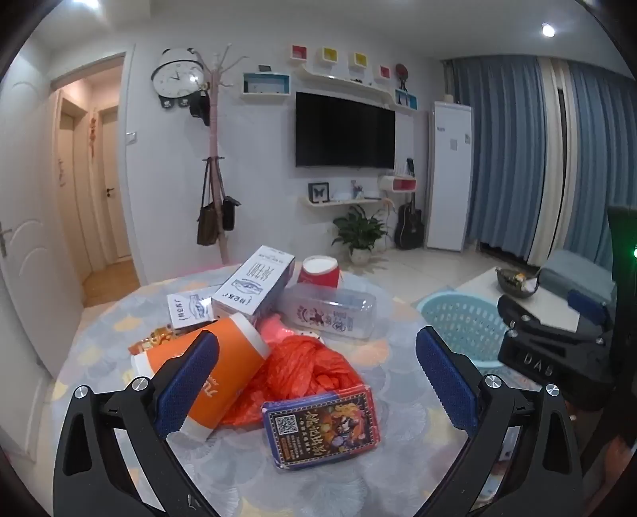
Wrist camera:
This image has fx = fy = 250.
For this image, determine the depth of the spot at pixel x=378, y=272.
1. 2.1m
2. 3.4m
1. 2.1m
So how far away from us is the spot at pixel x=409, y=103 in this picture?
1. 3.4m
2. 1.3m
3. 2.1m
3. 2.1m
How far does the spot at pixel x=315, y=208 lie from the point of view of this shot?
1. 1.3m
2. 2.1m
2. 2.1m
